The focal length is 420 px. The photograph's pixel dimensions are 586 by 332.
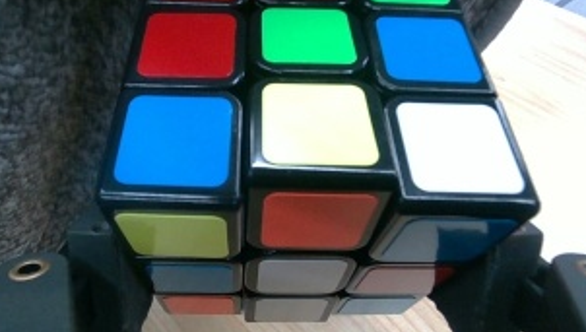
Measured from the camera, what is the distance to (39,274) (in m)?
0.06

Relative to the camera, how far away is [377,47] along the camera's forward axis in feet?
0.25

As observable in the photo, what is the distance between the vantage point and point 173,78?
0.223 feet

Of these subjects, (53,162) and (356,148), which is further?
(53,162)

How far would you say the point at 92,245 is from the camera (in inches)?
2.69

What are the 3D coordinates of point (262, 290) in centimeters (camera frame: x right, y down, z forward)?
(-0.7, 2.7, 9.0)

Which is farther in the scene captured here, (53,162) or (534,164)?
(534,164)

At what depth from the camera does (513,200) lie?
65 millimetres

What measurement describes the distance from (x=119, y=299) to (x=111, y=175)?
0.03 meters

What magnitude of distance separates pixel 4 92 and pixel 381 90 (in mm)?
93

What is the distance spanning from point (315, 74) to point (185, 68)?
0.02m

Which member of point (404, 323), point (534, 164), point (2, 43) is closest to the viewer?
point (2, 43)

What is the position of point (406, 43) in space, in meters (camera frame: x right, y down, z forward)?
(0.020, -0.022, 0.077)

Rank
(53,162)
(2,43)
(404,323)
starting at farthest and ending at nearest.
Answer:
(404,323)
(53,162)
(2,43)

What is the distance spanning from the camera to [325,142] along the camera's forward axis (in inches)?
2.50

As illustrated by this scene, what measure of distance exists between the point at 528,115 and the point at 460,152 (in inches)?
10.91

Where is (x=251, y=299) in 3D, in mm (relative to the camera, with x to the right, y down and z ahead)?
(-10, 30, 94)

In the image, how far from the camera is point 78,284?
6.8cm

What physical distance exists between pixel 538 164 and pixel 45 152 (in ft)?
0.88

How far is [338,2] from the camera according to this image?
0.08m

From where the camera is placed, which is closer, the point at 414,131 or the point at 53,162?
the point at 414,131

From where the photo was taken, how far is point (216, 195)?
6.0 cm

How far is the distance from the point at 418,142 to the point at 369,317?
0.441 feet
